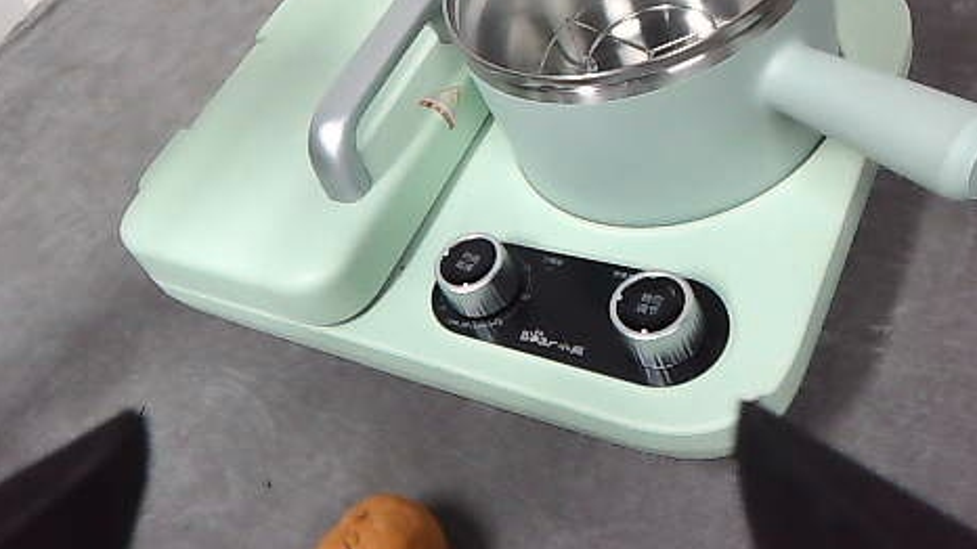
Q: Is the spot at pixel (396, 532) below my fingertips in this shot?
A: Yes.
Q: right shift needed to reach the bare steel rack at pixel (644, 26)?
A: Yes.
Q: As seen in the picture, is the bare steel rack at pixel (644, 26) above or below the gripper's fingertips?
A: Above.
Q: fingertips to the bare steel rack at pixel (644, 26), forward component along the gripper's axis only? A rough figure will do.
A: 28cm.
